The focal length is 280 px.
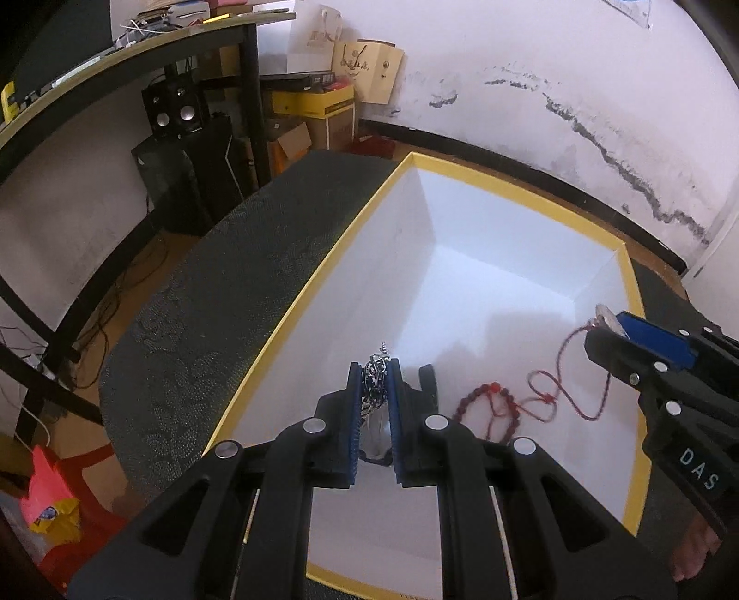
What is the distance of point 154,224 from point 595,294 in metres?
1.382

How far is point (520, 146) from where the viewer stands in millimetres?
1200

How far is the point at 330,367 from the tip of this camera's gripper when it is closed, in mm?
108

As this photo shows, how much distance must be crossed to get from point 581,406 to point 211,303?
1.296 feet

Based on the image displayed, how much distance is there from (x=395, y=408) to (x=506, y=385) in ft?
0.616

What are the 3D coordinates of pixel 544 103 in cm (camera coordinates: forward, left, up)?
(95.5, -86.7, 97.6)

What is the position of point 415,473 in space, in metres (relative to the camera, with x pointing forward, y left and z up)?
(0.062, -0.011, -0.044)

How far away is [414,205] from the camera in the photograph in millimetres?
290

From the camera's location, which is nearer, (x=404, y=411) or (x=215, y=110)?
(x=404, y=411)

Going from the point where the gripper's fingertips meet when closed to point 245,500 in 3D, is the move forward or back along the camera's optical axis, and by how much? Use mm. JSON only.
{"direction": "back", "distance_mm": 76}

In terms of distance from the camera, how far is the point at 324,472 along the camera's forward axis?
6.2cm

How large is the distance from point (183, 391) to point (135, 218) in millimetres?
1072

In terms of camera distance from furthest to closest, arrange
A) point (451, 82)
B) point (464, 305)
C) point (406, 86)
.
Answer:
point (406, 86), point (451, 82), point (464, 305)

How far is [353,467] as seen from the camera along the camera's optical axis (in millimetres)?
65

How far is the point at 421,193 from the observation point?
27.5cm

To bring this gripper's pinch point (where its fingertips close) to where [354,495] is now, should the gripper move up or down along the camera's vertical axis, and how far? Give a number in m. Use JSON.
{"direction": "down", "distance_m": 0.110}

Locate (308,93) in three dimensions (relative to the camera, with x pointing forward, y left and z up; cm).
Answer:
(88.4, 24.7, 81.2)

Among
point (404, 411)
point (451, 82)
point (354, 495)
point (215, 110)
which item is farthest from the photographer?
point (451, 82)

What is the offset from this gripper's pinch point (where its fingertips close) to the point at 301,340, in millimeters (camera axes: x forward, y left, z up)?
(33, 41, 10)

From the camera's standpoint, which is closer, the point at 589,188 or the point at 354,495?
the point at 354,495

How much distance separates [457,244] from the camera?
308 millimetres

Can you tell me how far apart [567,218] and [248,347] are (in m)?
0.326

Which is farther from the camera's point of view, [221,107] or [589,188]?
[589,188]

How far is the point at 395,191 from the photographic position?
23.5 centimetres

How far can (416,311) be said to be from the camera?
26.9 cm

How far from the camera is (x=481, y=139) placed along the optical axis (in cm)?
127.3

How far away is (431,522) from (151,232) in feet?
4.316
